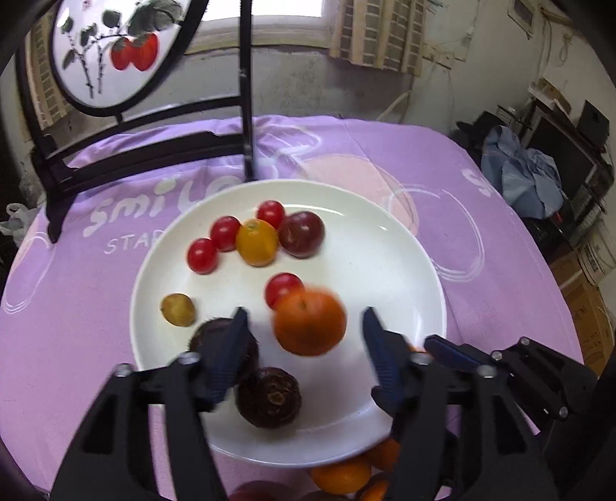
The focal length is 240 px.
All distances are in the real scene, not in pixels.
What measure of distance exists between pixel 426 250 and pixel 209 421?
25.0cm

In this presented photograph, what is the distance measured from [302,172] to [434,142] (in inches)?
11.86

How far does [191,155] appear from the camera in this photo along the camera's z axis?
26.7cm

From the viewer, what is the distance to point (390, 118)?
0.859 meters

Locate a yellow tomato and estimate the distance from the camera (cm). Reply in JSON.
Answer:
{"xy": [256, 242], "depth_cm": 18.9}

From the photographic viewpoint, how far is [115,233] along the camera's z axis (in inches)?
8.60

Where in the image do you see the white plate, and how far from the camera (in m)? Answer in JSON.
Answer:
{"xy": [385, 269], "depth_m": 0.214}

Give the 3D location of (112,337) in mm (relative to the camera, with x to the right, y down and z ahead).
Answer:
(-178, 77, 156)

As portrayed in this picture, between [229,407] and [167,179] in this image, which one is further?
[167,179]

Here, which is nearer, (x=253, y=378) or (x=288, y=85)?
(x=253, y=378)

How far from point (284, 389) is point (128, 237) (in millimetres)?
232

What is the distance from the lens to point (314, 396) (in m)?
0.147

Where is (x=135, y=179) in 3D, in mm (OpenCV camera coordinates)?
(-254, -112, 277)

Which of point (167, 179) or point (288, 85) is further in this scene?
point (288, 85)

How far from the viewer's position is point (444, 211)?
27.2cm

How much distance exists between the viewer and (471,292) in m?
0.206

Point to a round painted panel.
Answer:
(115,58)

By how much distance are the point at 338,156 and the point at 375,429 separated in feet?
1.052

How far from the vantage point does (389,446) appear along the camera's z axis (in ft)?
0.343

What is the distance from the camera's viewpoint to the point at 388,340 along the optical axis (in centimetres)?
8.9

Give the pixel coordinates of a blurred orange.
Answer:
(310,323)
